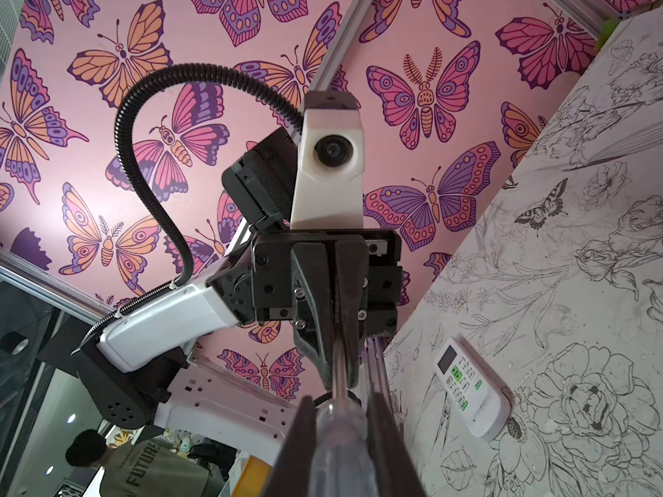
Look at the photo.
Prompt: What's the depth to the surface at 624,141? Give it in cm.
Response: Approximately 37.9 centimeters

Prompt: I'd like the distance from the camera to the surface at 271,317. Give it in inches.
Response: Approximately 8.8 inches

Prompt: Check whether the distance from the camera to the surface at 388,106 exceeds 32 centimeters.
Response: Yes

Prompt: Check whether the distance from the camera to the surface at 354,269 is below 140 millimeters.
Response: No

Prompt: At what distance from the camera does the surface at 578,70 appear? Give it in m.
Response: Approximately 0.578 meters

